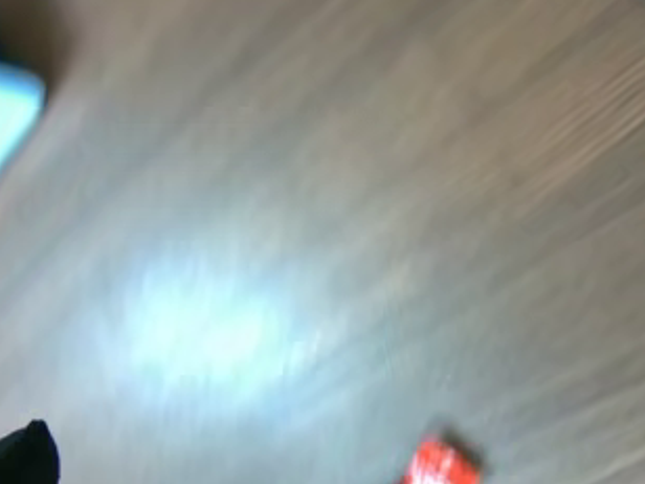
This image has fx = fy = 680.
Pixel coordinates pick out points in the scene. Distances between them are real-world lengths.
The estimated distance from the spot at pixel (78, 357) to the spot at pixel (15, 22) is twenty-two centimetres.
The distance from the camera to the spot at pixel (78, 357) is forty-six centimetres.
The distance from the camera to the spot at pixel (15, 22) is forty-five centimetres.
Of the spot at pixel (620, 279) and the spot at pixel (112, 172), the one nearer the lens is the spot at pixel (620, 279).
The 3D distance between the spot at pixel (225, 128) and the spot at pixel (112, 172) comes to nine centimetres.
